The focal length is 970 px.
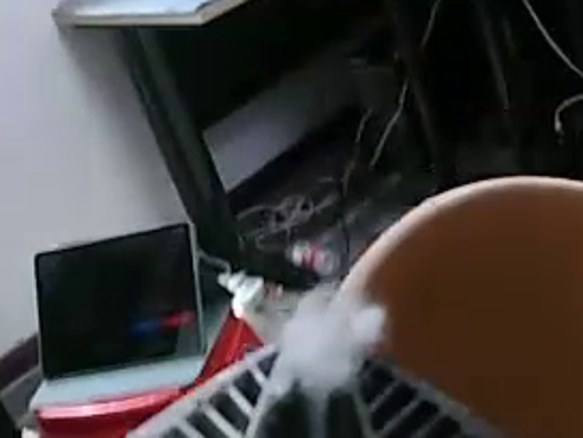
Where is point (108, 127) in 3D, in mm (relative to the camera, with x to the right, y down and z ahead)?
(-431, -216, 2318)

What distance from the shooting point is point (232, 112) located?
232.5 centimetres

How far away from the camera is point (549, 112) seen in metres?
2.23

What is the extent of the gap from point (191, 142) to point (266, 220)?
0.40 meters

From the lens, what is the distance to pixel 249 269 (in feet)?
7.46

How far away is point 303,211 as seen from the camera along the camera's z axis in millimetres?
2472

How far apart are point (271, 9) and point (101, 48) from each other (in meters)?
0.41

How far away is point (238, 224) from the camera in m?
2.51

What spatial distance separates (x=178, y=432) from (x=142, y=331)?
1.26 m

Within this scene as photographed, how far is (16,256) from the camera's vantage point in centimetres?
222.2

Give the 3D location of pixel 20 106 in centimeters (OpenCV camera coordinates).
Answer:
(-59.7, -25.0, 218.7)

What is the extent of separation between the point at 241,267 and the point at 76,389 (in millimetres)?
958

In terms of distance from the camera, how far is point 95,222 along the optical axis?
7.630 feet

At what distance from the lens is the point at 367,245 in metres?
2.22

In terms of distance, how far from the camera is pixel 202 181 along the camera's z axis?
221.2cm

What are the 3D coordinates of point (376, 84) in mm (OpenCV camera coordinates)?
(210, -334, 2387)
